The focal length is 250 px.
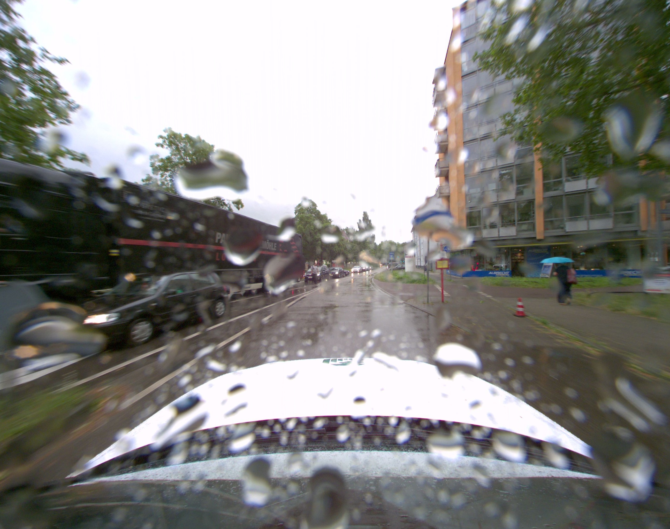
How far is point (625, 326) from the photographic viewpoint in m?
5.57

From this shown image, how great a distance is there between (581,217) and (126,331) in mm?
24510

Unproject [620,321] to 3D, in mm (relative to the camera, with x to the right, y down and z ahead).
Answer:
(6789, 1402, 6062)

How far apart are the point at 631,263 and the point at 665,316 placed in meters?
15.3

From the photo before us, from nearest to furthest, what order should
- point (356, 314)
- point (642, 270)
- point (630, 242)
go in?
point (356, 314), point (642, 270), point (630, 242)

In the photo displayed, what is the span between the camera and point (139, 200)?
24.5 feet

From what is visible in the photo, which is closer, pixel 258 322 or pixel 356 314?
pixel 258 322

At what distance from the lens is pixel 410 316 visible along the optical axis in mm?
9584

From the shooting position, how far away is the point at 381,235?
991cm

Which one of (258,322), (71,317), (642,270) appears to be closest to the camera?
(71,317)

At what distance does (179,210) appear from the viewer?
8.82m

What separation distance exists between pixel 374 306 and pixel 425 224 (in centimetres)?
363

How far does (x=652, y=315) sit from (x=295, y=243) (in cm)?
1706

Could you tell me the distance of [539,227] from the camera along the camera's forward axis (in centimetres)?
1820

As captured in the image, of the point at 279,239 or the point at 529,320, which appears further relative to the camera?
the point at 279,239

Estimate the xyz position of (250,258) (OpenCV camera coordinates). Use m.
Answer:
(-4.70, -0.23, 13.26)

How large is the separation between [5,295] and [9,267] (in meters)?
0.55

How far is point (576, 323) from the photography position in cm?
600

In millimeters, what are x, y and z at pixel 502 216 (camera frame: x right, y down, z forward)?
(13456, -3842, 20762)

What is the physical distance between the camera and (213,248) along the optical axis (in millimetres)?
10269

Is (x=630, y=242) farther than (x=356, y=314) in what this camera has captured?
Yes

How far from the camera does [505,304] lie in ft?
30.0

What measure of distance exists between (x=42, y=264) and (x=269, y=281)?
33.0ft
